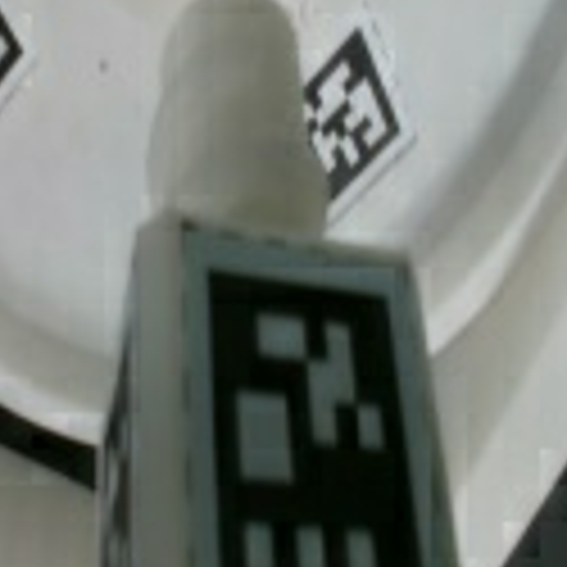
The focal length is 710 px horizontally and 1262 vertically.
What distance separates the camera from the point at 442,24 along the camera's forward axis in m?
0.167

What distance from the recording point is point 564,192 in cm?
17.4

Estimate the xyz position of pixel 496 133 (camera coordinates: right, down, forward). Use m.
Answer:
(0.051, -0.020, 0.178)

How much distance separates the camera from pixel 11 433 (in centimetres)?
20.6

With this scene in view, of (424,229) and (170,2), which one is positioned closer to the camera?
(170,2)

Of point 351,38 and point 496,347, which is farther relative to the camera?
point 496,347

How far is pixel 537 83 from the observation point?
173 mm

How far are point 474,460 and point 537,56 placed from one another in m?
0.060

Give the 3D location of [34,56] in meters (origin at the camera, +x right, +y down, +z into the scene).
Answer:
(-0.057, -0.029, 0.160)

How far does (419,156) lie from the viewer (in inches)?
7.08

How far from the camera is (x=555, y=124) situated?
172mm

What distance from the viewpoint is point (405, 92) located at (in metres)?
0.173

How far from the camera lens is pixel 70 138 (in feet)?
0.554

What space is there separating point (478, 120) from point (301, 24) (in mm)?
46

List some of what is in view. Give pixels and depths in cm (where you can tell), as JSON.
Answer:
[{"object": "post", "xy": [260, 297]}, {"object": "disc", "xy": [523, 2], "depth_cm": 16.7}]

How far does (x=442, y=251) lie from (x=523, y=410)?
29mm
